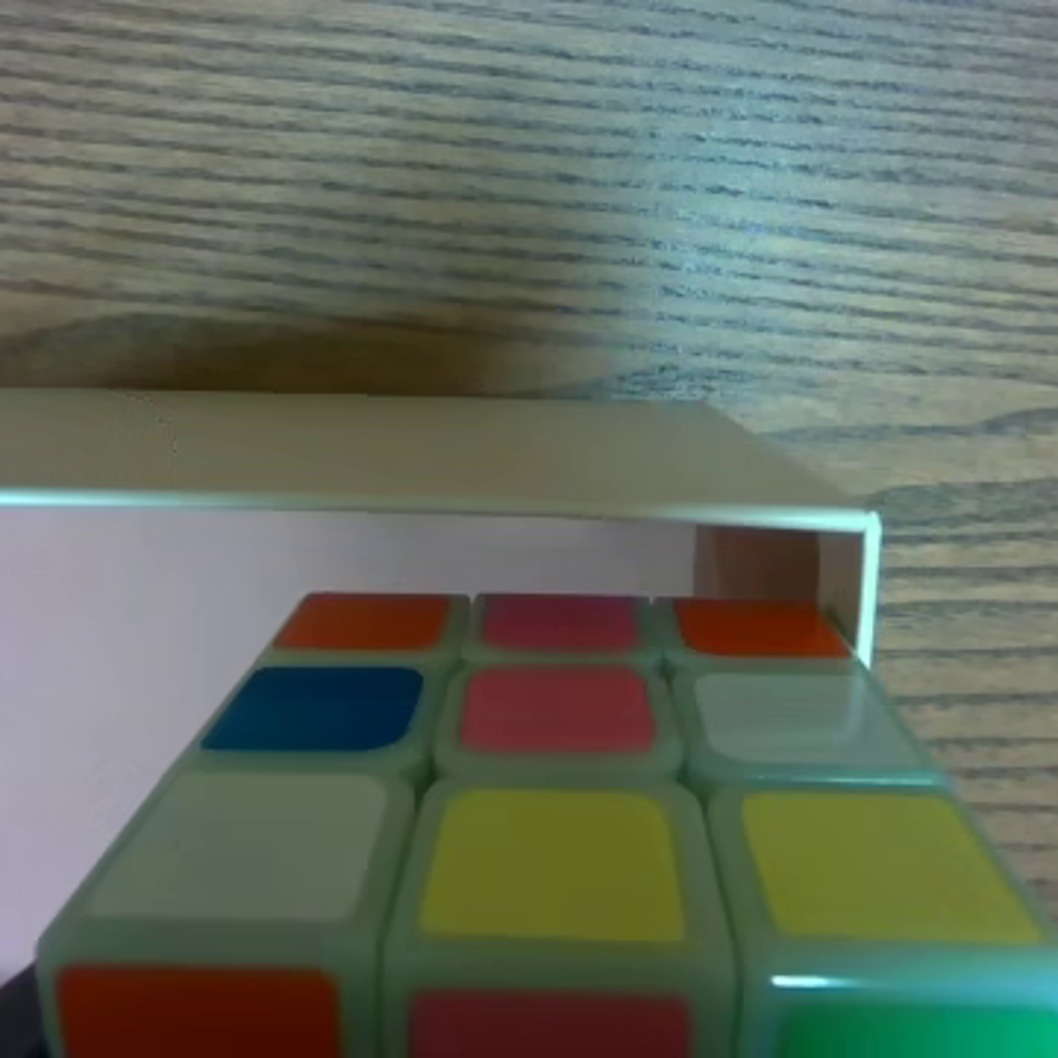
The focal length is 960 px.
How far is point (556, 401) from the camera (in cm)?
17.8
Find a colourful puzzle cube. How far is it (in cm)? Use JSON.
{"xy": [213, 938], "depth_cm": 5.7}
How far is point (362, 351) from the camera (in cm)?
17.6
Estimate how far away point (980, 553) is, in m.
0.184
